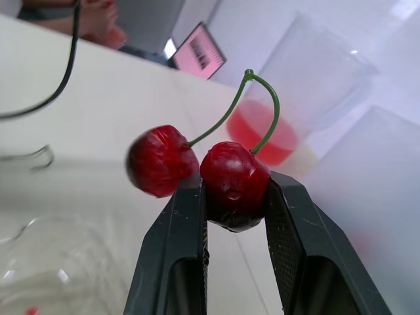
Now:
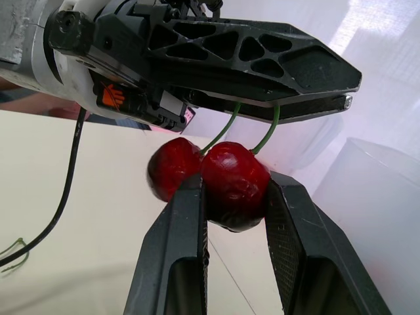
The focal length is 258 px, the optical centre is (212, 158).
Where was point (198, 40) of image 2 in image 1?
moved
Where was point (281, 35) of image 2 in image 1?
moved
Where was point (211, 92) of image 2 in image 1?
moved
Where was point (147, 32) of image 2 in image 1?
moved
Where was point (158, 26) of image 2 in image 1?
moved
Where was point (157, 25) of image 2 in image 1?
moved
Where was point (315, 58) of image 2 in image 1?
moved
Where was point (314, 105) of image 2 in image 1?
moved
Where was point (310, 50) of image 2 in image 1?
moved
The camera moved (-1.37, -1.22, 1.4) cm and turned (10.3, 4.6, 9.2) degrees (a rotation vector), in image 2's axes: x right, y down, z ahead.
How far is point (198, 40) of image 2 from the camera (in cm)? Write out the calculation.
In image 1: it moved, so can't triangulate
Depth ≈ 8.8 cm
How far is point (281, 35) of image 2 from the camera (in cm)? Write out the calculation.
In image 1: it moved, so can't triangulate
Depth ≈ 7.8 cm
